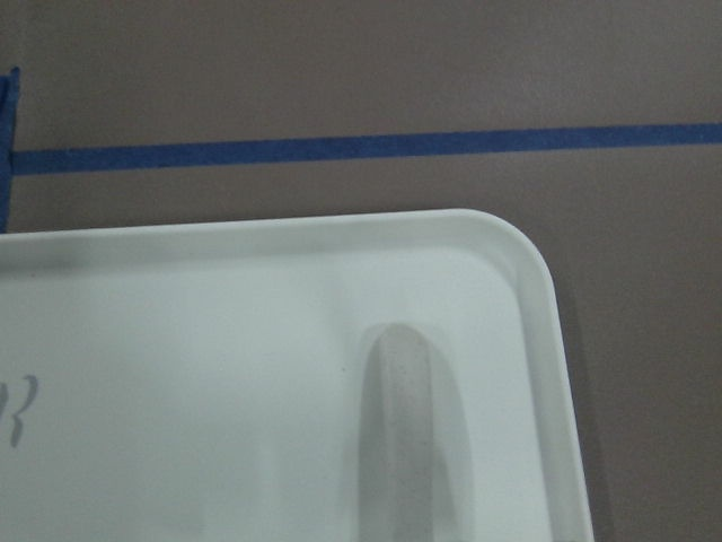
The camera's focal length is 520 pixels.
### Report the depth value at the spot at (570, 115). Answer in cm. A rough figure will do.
22 centimetres

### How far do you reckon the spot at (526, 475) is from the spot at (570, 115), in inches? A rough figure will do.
6 inches

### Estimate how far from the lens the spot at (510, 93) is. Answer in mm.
224 millimetres

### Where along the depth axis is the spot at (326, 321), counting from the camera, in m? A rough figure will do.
0.19 metres

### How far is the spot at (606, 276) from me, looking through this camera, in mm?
209 millimetres

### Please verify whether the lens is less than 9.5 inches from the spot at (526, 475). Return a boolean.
true

